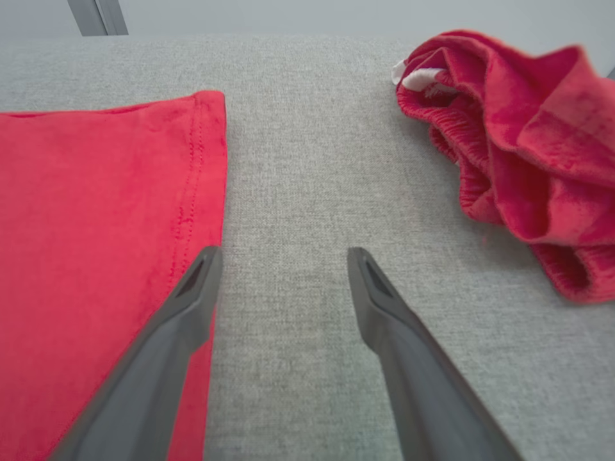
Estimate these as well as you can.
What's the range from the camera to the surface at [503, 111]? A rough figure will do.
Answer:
Its depth is about 11 centimeters.
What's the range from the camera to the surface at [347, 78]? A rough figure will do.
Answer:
Its depth is about 21 centimeters.
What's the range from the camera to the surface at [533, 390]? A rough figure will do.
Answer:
Its depth is about 11 centimeters.
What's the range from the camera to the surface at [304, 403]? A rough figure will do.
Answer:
Its depth is about 9 centimeters.
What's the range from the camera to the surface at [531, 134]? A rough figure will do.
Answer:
Its depth is about 10 centimeters.
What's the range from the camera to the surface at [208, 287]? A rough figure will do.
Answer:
Its depth is about 9 centimeters.
